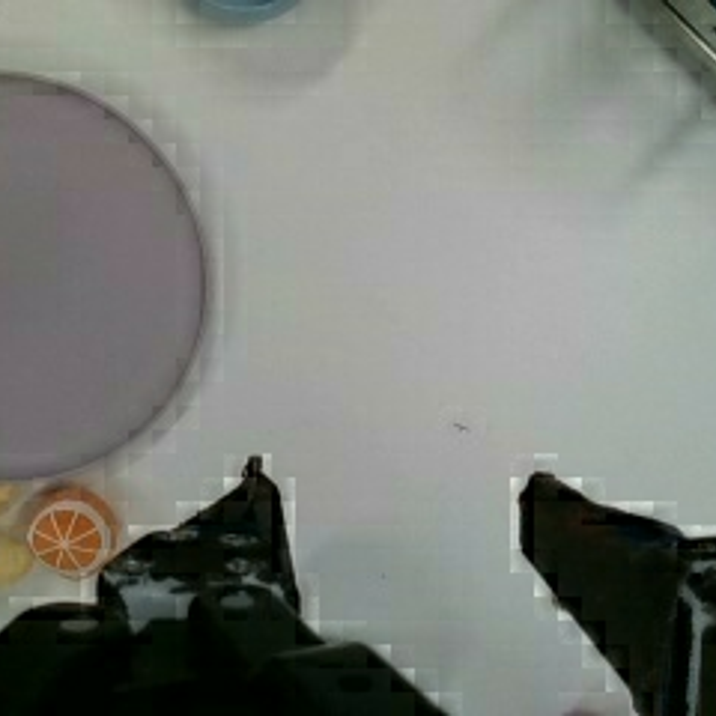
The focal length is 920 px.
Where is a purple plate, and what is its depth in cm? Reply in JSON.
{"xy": [1, 272], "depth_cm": 53.0}
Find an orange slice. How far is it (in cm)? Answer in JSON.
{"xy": [73, 532], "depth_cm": 53.5}
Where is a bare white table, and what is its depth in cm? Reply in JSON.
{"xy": [475, 269], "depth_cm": 56.5}
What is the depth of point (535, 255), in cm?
56.8
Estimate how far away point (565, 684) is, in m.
0.57
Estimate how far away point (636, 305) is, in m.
0.57
